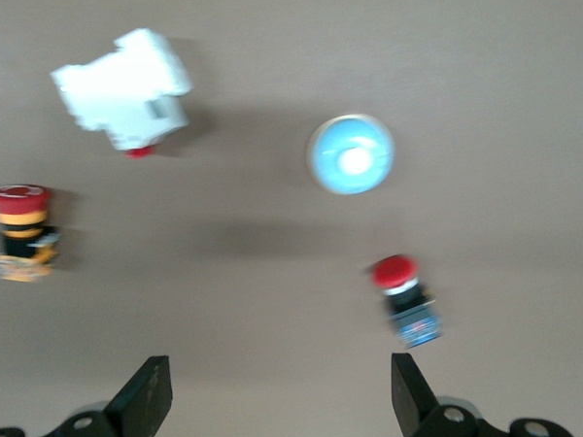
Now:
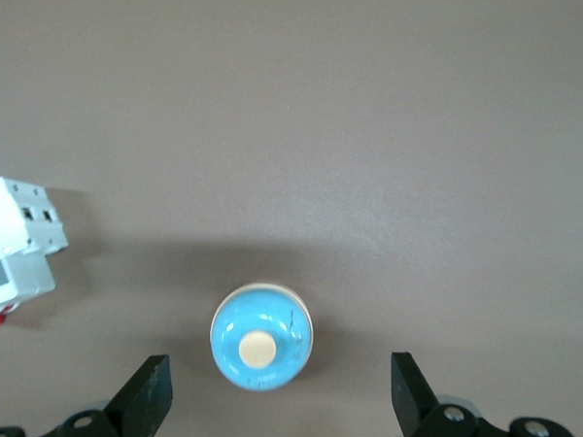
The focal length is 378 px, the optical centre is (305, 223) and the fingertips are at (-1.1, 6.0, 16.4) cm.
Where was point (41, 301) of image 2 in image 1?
[178, 135]
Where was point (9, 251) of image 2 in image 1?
[162, 91]
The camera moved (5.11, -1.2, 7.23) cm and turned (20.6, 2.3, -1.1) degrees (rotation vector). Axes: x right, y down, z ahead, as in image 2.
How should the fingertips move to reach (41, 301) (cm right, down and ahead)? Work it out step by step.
Match in image 1: (178, 135)
Lens distortion: small
With the camera's turn undone = (178, 135) rotated by (-20.6, -2.3, 1.1) degrees = (164, 270)
Shift in x = 164 - 41 = 123 px
Pixels from centre = 164 - 305 = -141 px
Depth = (focal length * move right - pixels from centre * move ahead) / shift = (378 * 5.11 - (-141) * 7.23) / 123 = (1931.58 - (-1019.43)) / 123 = 2951.01 / 123 = 24.0 cm
Right of the camera ≈ -17.0 cm
Down from the camera ≈ 5.0 cm
From the fingertips = (right, down, depth) - fingertips = (-17.0, 5.0, 24.0) - (-1.1, 6.0, 16.4) = (-15.9, -1.0, 7.6) cm
Would the fingertips close on that exact spot? no
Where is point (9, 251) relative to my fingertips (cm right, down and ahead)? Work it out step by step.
Match in image 1: (162, 91)
Lens distortion: small
With the camera's turn undone = (162, 91) rotated by (-20.6, -2.3, 1.1) degrees = (154, 228)
Shift in x = 154 - 9 = 145 px
Pixels from centre = 154 - 305 = -151 px
Depth = (focal length * move right - pixels from centre * move ahead) / shift = (378 * 5.11 - (-151) * 7.23) / 145 = (1931.58 - (-1091.73)) / 145 = 3023.31 / 145 = 20.9 cm
Right of the camera ≈ -16.6 cm
Down from the camera ≈ 1.5 cm
From the fingertips = (right, down, depth) - fingertips = (-16.6, 1.5, 20.9) - (-1.1, 6.0, 16.4) = (-15.5, -4.5, 4.5) cm
Would the fingertips close on that exact spot? no
